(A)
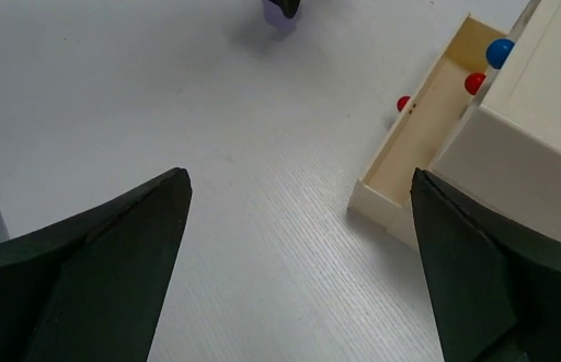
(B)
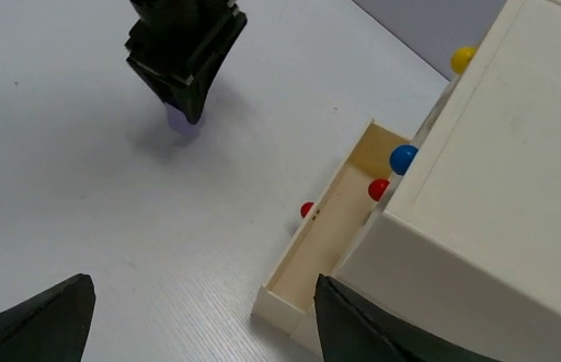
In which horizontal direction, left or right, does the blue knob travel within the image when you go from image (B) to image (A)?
Right
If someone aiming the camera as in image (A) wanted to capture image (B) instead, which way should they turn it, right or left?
Right
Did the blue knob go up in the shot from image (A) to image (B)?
No
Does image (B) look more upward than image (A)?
Yes
